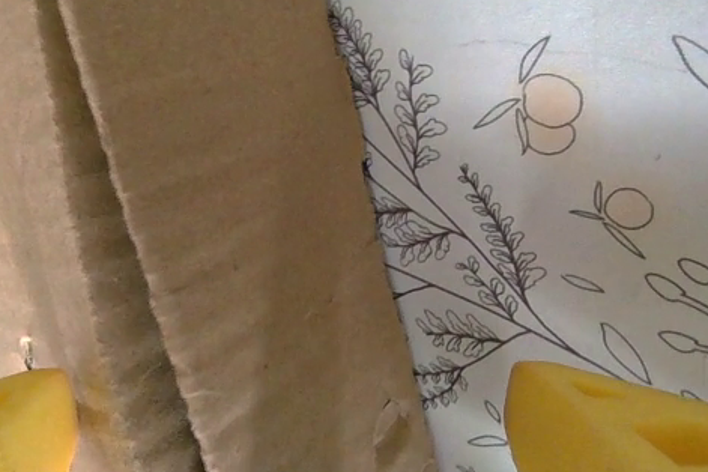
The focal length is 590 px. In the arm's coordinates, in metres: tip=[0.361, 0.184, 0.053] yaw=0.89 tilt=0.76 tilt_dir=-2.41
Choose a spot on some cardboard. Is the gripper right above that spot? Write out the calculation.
Cardboard: pixel (80, 125)
Going straight down, the gripper lands at: (424, 291)
Error right in the picture ≈ -0.022 m
Error up in the picture ≈ 0.044 m
Picture right, in the arm's axes = (cos(yaw), sin(yaw)) = (cos(0.89), sin(0.89)) = (0.629, 0.777)
Picture up, in the arm's axes = (-sin(yaw), cos(yaw)) = (-0.777, 0.629)
Move = error right × picture right + error up × picture up = -0.022 × (0.629, 0.777) + 0.044 × (-0.777, 0.629) = (-0.048, 0.011) m
Target = tip + move = (0.361, 0.184) + (-0.048, 0.011) = (0.313, 0.195) m
Length of the move = √((-0.048)² + 0.011²) = 0.049 m
Lined up (within 0.02 m)? 0.049 ≥ 0.02, so no
